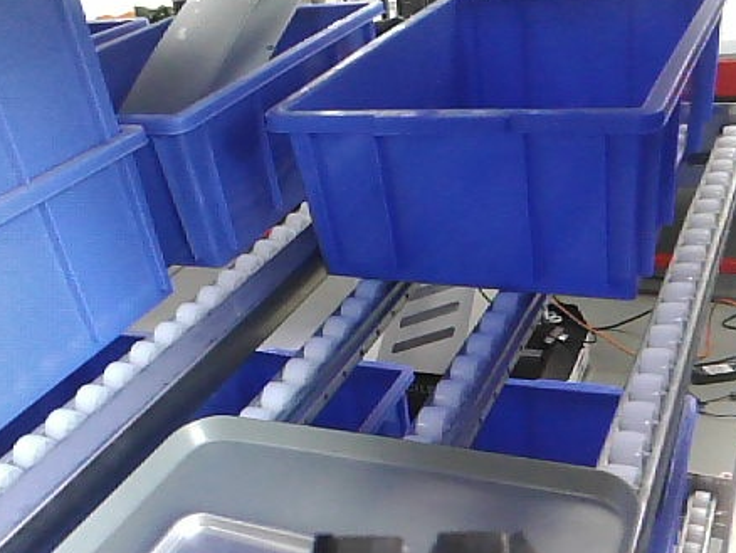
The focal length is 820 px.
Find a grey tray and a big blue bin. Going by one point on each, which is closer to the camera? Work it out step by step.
Grey tray: at (299, 479), depth: about 57.1 cm
Big blue bin: at (489, 148), depth: about 68.7 cm
Compare the depths: 57.1 < 68.7
Closer: grey tray
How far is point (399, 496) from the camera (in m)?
0.543
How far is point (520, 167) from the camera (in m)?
0.687
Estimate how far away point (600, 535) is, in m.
0.482
